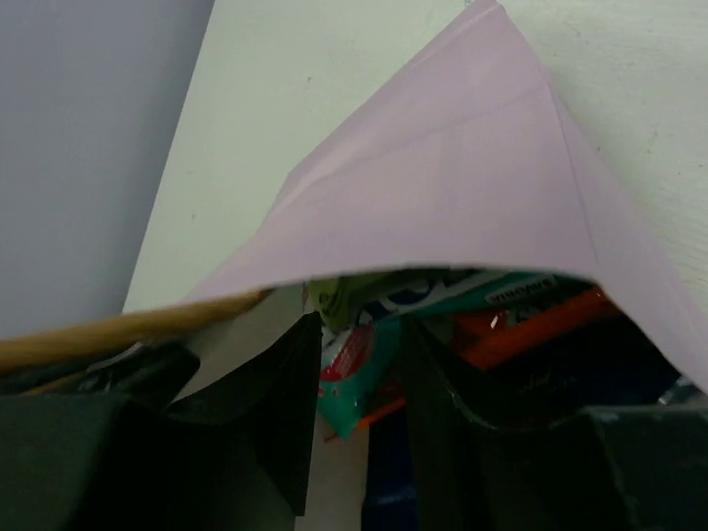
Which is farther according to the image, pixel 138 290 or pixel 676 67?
pixel 138 290

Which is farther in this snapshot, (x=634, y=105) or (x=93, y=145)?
(x=93, y=145)

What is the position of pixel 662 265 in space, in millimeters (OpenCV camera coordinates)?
(147, 0, 204)

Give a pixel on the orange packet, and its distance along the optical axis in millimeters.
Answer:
(535, 320), 138 millimeters

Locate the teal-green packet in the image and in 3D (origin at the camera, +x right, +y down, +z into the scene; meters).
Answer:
(360, 382), at (0.003, 0.046, 0.172)

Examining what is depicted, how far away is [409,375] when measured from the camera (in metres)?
0.13

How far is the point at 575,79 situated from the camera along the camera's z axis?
235mm

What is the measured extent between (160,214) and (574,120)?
420mm

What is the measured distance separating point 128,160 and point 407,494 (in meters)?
0.47

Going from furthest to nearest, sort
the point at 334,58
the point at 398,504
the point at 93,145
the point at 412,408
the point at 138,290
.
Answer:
the point at 138,290 > the point at 93,145 > the point at 334,58 > the point at 398,504 > the point at 412,408

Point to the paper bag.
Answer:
[444, 177]

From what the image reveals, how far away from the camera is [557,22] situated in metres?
0.24

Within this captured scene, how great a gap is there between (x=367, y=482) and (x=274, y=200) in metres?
0.26

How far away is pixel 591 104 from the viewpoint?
22.9 centimetres

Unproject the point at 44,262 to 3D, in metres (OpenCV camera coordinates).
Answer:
(-0.331, -0.003, 0.472)

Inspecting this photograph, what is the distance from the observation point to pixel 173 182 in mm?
475

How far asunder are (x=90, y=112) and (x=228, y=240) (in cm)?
20.4

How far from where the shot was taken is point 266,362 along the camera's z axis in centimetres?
9.9

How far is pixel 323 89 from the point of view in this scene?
349 millimetres

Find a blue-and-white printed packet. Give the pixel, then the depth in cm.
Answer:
(409, 292), 15.7 cm

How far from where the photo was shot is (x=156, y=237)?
0.49m
